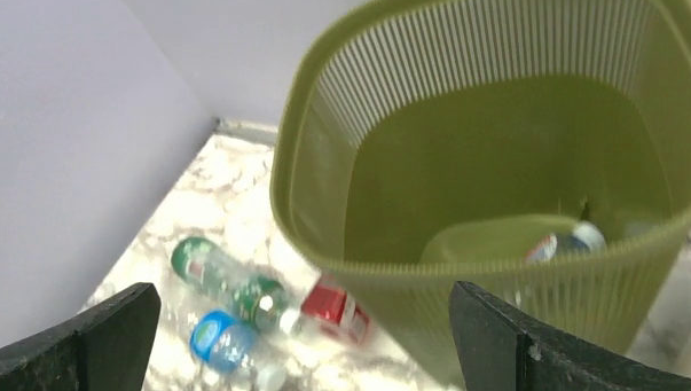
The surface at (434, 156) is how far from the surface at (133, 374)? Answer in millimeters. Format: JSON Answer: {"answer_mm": 418}
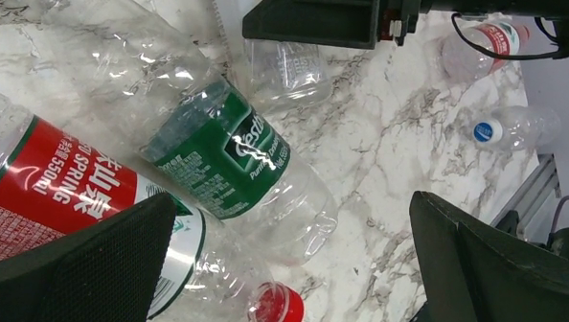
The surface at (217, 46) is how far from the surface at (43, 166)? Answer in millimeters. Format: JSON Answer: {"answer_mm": 157}
